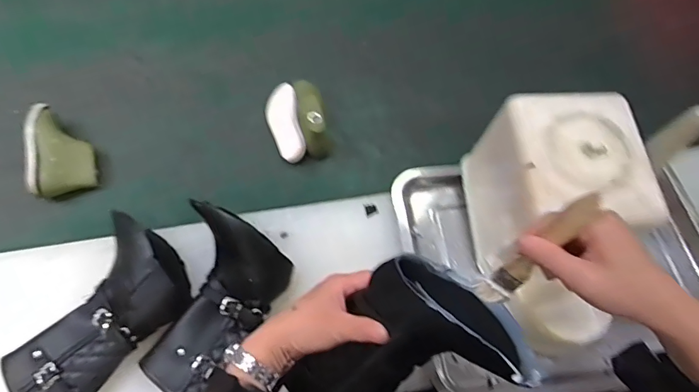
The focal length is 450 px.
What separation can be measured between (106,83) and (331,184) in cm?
42.6

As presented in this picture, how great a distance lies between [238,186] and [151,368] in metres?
0.283

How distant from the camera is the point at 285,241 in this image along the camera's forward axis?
57.4 cm

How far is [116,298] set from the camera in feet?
1.579

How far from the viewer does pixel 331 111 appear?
780 mm

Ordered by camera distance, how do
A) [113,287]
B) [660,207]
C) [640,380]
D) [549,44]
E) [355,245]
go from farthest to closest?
[549,44] > [355,245] > [113,287] > [660,207] > [640,380]

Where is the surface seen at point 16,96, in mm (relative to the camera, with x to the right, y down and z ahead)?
(-544, -162, 711)

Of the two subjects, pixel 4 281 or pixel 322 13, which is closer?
pixel 4 281

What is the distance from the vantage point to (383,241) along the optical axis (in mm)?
568

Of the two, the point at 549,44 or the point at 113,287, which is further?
the point at 549,44

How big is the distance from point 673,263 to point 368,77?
509mm

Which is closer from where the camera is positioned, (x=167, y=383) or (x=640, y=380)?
(x=640, y=380)

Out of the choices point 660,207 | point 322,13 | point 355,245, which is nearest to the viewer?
point 660,207

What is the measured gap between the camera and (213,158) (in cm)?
68.5

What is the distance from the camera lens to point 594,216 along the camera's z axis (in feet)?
1.085

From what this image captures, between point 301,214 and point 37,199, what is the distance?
1.233 ft

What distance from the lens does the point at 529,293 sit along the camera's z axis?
502 millimetres

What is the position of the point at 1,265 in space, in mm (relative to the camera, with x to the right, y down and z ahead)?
(-420, 84, 530)

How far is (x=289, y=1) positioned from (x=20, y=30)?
0.491 m

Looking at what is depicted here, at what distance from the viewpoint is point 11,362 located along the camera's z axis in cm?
45.9

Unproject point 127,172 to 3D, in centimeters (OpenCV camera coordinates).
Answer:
(-33.8, -3.5, 67.0)

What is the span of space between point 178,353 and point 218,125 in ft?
1.236

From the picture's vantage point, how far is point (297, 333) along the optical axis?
0.390 m
